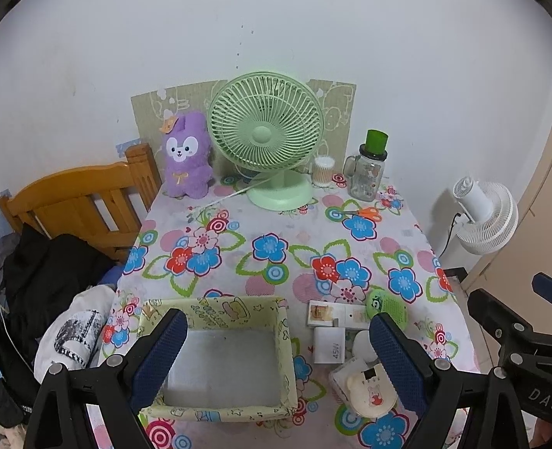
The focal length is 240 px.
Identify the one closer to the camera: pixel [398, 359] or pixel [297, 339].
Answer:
That's pixel [398, 359].
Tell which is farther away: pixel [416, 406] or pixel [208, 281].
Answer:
My answer is pixel [208, 281].
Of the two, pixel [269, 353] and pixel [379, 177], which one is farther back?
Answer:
My answer is pixel [379, 177].
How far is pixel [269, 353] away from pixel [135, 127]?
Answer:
Around 66.3 cm, point to point.
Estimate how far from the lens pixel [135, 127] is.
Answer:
Approximately 55.7 cm.
